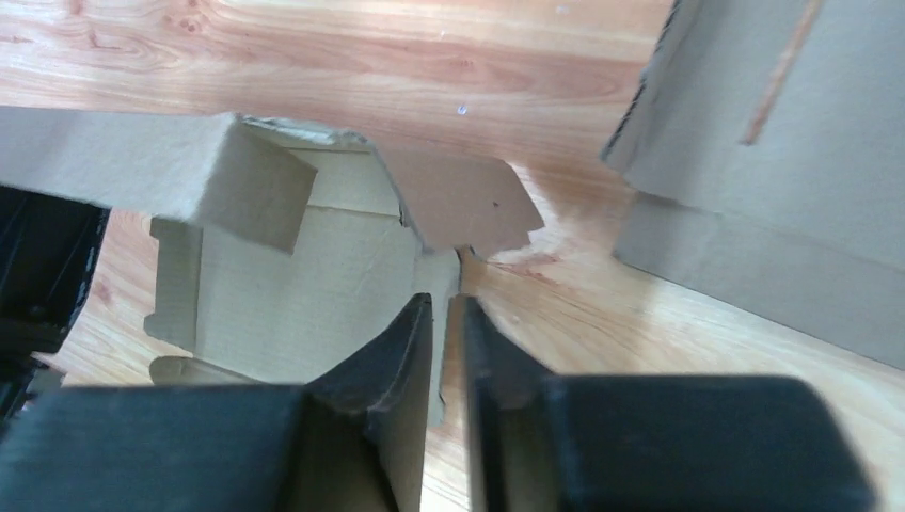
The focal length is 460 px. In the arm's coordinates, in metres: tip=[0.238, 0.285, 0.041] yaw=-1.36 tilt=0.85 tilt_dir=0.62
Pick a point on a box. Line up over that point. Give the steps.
Box: at (371, 216)
Spot straight below the gripper: (459, 294)
Error right in the image ≈ -0.038 m
Error up in the image ≈ 0.029 m
Image right, in the arm's axes = (cos(yaw), sin(yaw)) = (cos(-1.36), sin(-1.36)) = (0.209, -0.978)
Image up, in the arm's axes = (-sin(yaw), cos(yaw)) = (0.978, 0.209)
Move = error right × image right + error up × image up = -0.038 × (0.209, -0.978) + 0.029 × (0.978, 0.209) = (0.020, 0.043) m
Goal = tip + move = (0.238, 0.285) + (0.020, 0.043) = (0.258, 0.328) m
Length of the move = √(0.020² + 0.043²) = 0.047 m
Lined up already (within 0.02 m)? 0.047 ≥ 0.02, so no
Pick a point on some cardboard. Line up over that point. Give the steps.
Cardboard: at (764, 223)
Spot straight below the gripper: (459, 294)
Error right in the image ≈ 0.094 m
Error up in the image ≈ 0.027 m
Image right, in the arm's axes = (cos(yaw), sin(yaw)) = (cos(-1.36), sin(-1.36)) = (0.209, -0.978)
Image up, in the arm's axes = (-sin(yaw), cos(yaw)) = (0.978, 0.209)
Move = error right × image right + error up × image up = 0.094 × (0.209, -0.978) + 0.027 × (0.978, 0.209) = (0.046, -0.086) m
Goal = tip + move = (0.238, 0.285) + (0.046, -0.086) = (0.284, 0.199) m
Length of the move = √(0.046² + (-0.086)²) = 0.098 m
Lined up already (within 0.02 m)? 0.098 ≥ 0.02, so no
